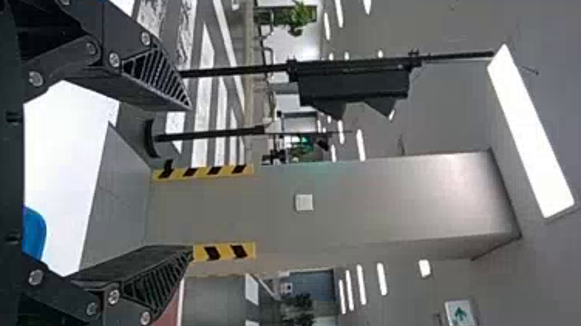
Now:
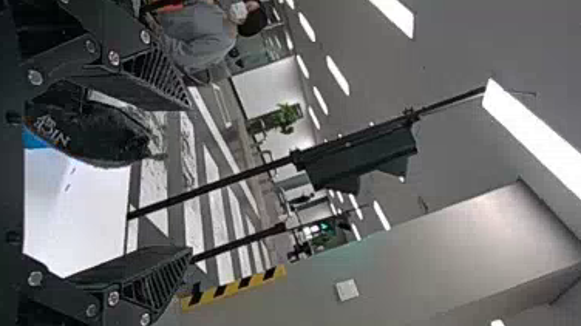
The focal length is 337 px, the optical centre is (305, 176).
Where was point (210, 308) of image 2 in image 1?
[177, 184]
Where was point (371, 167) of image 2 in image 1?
[360, 98]
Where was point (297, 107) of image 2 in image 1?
[313, 8]
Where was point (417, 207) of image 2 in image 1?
[395, 148]
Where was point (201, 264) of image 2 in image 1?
[177, 144]
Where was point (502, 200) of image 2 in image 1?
[468, 163]
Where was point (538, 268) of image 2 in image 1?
[471, 228]
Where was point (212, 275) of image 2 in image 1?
[186, 156]
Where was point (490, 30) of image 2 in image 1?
out of view
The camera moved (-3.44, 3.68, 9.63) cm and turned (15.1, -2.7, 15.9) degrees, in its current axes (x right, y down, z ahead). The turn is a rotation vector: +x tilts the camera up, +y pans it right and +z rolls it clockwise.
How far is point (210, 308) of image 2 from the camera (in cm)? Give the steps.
Match in image 1: (177, 184)
Lens distortion: small
Corrected for the turn = (177, 184) rotated by (-15.1, 2.7, -15.9) degrees = (208, 308)
Disparity in x = 208 - 210 = -2 px, too small to triangulate
Depth by eye: about 237.5 cm
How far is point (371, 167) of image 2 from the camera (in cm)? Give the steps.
Match in image 1: (360, 98)
Lens distortion: small
Corrected for the turn = (360, 98) rotated by (-15.1, 2.7, -15.9) degrees = (363, 173)
Disparity in x = 363 - 371 = -8 px, too small to triangulate
Depth by eye: about 211.8 cm
